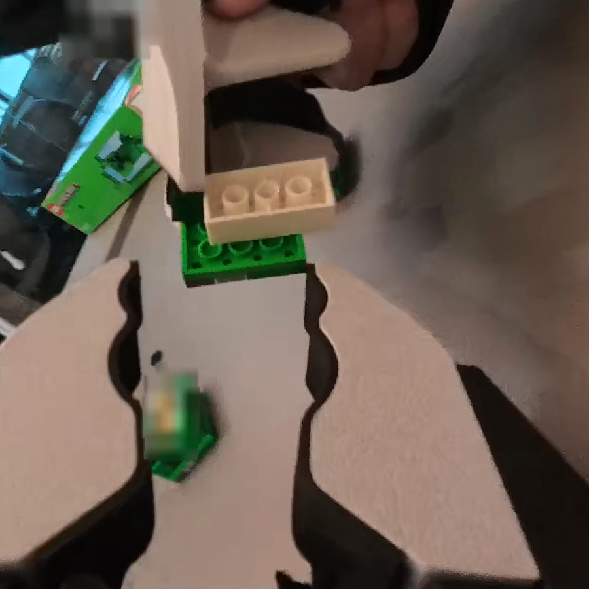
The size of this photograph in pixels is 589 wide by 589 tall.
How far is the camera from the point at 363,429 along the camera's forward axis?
0.270 feet

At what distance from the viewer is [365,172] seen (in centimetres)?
26.0

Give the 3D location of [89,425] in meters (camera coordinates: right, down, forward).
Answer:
(-0.032, 0.020, 0.076)

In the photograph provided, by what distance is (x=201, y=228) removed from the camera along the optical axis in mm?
140

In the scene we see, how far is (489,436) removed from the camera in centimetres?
8.4

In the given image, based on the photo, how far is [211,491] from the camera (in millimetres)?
223

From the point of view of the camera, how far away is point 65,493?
6.5cm

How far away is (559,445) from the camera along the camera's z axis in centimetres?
13.5

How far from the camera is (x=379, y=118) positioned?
27.6cm

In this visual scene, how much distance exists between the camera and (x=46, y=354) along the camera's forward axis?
88 millimetres
